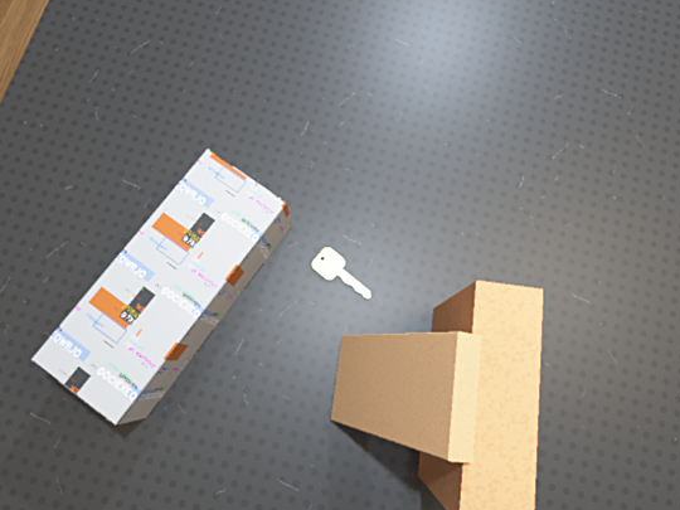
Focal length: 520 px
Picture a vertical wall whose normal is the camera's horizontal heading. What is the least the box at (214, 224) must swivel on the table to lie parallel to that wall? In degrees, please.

55°

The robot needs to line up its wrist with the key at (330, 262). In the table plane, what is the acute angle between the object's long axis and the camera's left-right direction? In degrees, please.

40°

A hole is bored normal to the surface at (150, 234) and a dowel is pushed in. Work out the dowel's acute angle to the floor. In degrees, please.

90°

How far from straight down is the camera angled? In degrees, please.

13°

